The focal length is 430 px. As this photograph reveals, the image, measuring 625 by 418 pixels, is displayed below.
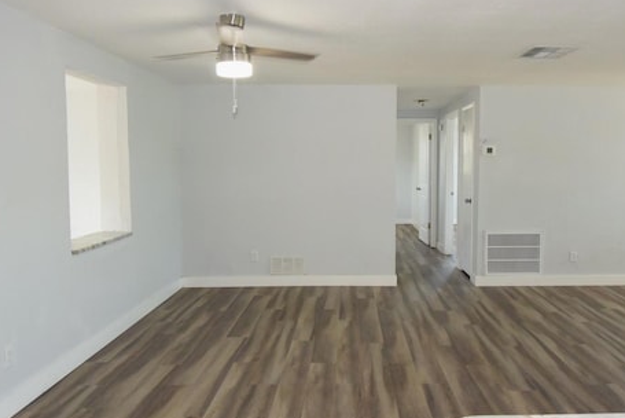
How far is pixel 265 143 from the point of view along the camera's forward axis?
16.2ft

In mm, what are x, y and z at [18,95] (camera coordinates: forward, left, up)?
(2658, 1680, 660)

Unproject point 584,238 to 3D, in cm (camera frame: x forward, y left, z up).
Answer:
(472, -318, -35)

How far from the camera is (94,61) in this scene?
3344mm

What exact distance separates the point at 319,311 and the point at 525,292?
232cm

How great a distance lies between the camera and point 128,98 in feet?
12.7

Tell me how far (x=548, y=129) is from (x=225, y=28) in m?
3.95

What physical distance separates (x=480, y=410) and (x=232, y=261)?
3305 millimetres

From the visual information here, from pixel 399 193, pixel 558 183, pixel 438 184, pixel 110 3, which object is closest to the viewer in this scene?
pixel 110 3

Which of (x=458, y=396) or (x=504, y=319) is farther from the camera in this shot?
(x=504, y=319)

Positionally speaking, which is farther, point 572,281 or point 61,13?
point 572,281

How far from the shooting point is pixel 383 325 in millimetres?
3779

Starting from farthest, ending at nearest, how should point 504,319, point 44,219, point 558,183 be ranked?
point 558,183, point 504,319, point 44,219

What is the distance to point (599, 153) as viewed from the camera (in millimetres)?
4616

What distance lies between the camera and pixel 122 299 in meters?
3.89

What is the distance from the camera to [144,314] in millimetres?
4250

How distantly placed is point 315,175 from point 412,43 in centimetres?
221

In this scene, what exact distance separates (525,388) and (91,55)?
12.4ft

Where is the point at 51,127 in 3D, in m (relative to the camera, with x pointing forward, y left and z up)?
(2.94, 1.66, 0.53)

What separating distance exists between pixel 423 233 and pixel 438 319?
155 inches

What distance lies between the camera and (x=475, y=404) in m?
2.48

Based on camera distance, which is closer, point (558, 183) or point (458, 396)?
point (458, 396)

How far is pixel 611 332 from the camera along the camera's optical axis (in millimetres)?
3445
